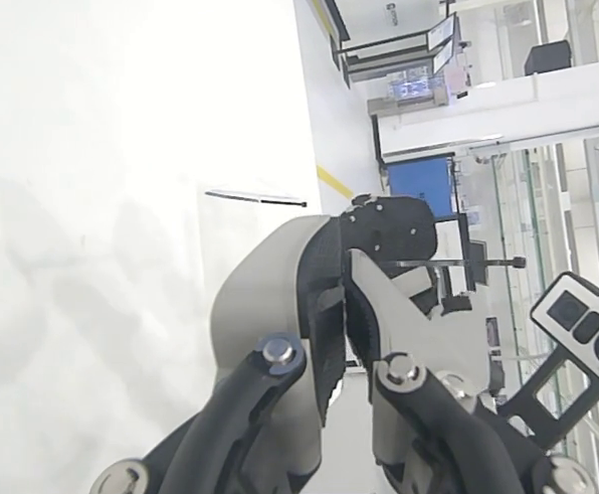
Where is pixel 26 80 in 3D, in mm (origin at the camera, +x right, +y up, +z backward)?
(-110, 67, -195)

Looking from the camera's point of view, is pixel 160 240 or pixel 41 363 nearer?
pixel 41 363

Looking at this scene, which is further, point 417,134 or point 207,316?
point 417,134

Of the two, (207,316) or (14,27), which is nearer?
(14,27)

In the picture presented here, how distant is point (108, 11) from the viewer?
250 mm

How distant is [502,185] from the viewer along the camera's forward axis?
175.95 inches

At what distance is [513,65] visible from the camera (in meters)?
4.24

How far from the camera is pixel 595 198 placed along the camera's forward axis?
163.63 inches

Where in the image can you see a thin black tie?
[255, 197]

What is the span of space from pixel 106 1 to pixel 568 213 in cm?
494.4

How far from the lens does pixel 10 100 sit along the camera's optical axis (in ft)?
0.61

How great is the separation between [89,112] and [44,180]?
0.159ft

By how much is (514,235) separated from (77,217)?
15.805ft

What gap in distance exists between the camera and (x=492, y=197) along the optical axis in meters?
4.43

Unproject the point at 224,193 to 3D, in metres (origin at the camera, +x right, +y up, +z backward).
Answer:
(-0.055, 0.039, -0.346)

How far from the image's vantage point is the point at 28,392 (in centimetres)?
17.7

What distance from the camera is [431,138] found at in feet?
12.08

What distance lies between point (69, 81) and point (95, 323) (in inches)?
4.35
